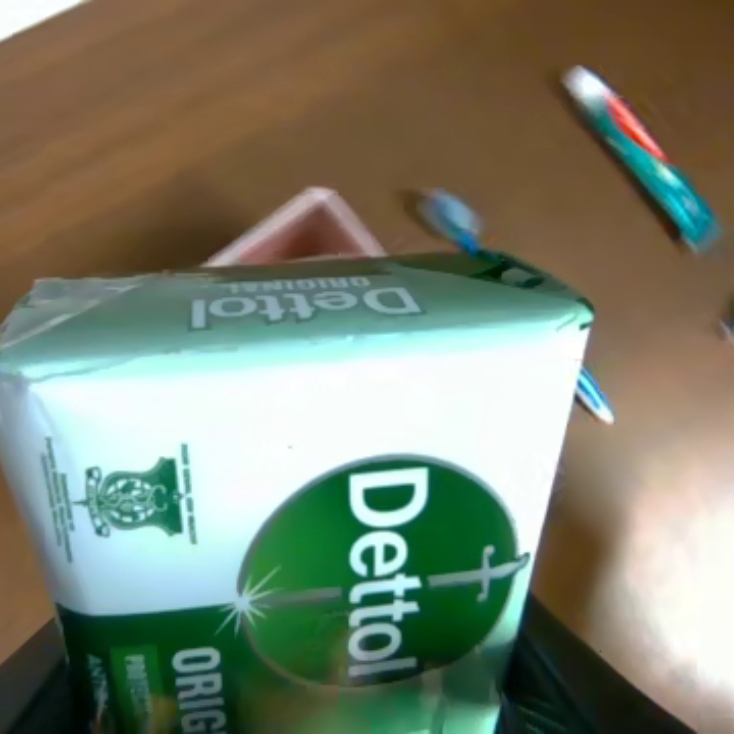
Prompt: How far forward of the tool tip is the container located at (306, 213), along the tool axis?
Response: 29.8 cm

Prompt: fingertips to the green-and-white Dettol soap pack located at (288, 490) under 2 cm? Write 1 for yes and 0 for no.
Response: 0

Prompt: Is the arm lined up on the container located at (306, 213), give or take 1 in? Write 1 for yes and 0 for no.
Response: 1

